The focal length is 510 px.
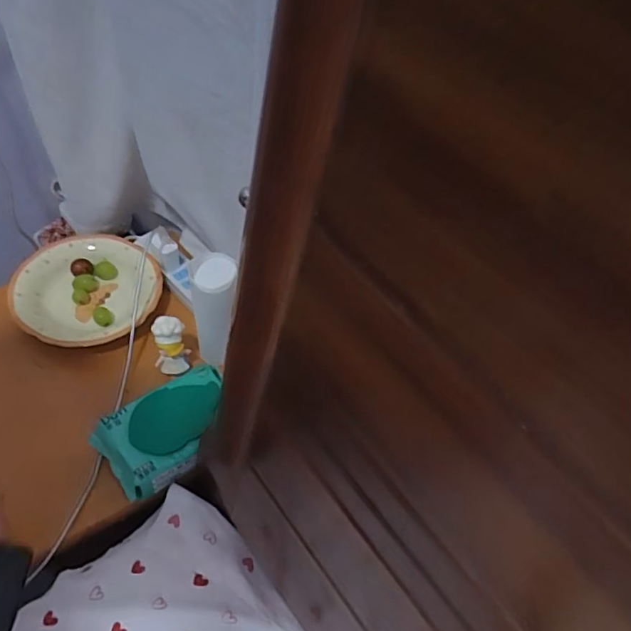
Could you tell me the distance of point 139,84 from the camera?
0.626m

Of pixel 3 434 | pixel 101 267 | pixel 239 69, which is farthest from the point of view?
pixel 101 267

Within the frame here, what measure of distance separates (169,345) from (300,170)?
0.479 m

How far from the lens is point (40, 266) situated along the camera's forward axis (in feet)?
2.454

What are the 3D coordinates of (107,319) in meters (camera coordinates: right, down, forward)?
(-0.303, 0.006, 0.732)

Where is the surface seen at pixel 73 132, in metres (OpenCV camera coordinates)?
(-0.356, -0.268, 0.752)

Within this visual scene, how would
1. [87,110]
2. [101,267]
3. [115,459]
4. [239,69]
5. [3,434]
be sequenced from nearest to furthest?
[239,69] < [115,459] < [3,434] < [87,110] < [101,267]

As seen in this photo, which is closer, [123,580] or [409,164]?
[409,164]

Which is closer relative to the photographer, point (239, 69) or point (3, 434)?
point (239, 69)

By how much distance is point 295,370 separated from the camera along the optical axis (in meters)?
0.291

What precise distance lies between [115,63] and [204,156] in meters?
0.151

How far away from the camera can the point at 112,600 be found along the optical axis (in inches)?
19.49

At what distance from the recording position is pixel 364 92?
179mm

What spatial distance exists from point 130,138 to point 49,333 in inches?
11.64

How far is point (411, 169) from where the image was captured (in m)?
0.174

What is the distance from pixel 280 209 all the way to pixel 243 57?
1.048 ft

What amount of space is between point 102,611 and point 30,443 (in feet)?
0.866

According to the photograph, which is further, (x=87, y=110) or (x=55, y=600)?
(x=87, y=110)

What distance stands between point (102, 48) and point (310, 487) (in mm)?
560

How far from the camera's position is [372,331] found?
0.710 feet

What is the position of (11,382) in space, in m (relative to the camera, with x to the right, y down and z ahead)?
(-0.406, 0.089, 0.663)

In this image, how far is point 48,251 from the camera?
29.78 inches

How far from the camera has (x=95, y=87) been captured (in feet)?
2.196
